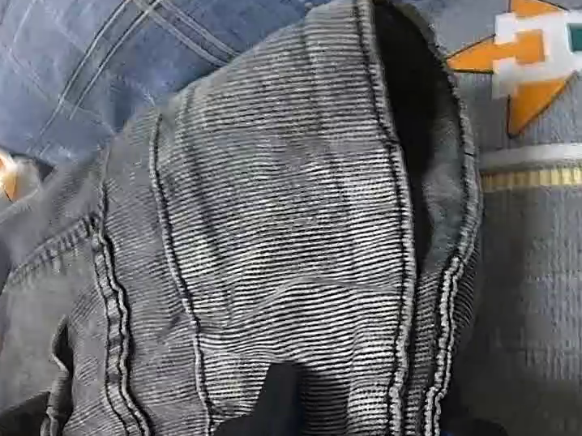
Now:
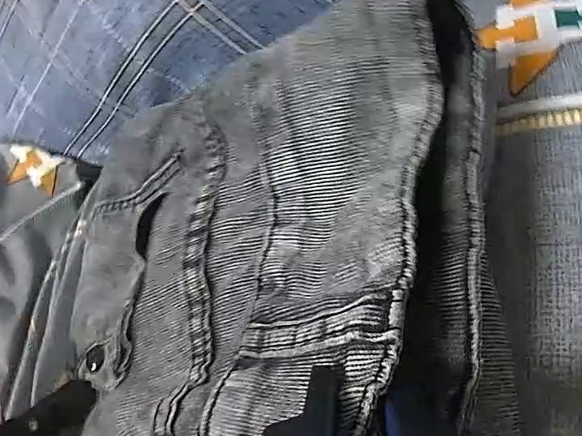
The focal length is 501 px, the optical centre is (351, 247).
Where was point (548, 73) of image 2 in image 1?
[556, 110]
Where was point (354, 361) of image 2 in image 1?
out of view
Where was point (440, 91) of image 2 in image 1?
[407, 168]
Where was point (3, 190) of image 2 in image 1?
out of view
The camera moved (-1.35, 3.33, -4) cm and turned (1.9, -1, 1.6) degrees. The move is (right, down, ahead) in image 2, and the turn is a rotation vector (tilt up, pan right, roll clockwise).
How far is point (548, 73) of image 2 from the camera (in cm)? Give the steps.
Same point in image 1: (556, 110)
Lens distortion: too large to triangulate
Depth by eye ≈ 20.4 cm
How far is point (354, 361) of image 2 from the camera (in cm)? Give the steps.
Same point in image 1: out of view, so can't triangulate
Depth by eye ≈ 12.6 cm
